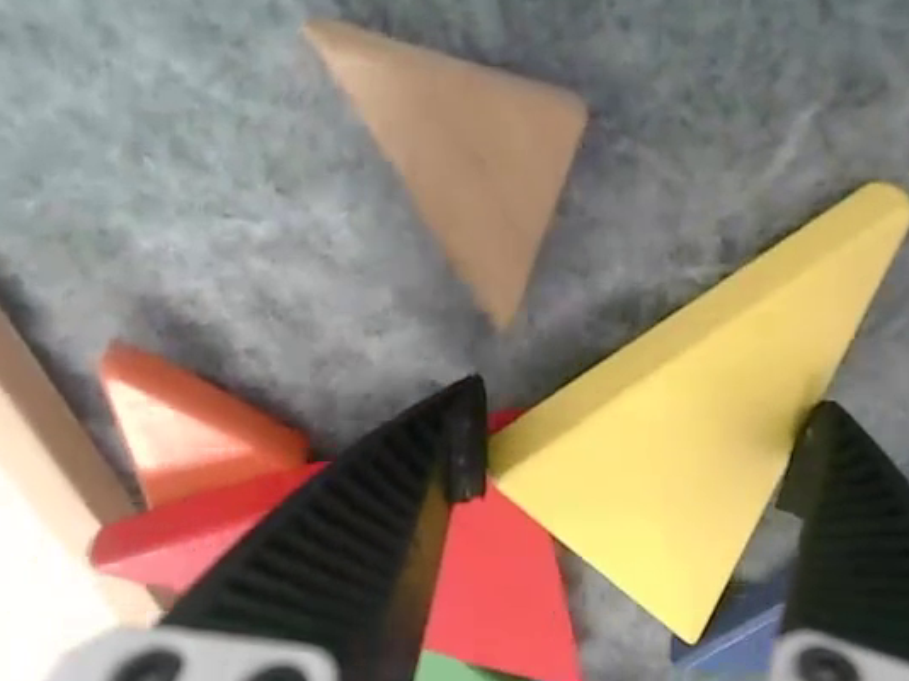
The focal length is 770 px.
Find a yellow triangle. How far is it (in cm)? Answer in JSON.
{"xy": [717, 385], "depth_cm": 10.7}
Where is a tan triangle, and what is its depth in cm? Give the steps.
Position in the image: (460, 148)
Edges: (402, 176), (547, 83)
Size in pixels = √((547 − 402)² + (176 − 83)²) = 172 px
True size ≈ 2.2 cm
Depth = focal length × true size ÷ size in pixels = 770 × 2.2 ÷ 172 = 9.8 cm
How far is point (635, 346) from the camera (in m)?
0.110
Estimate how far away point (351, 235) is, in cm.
11.2
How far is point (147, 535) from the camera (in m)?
0.120
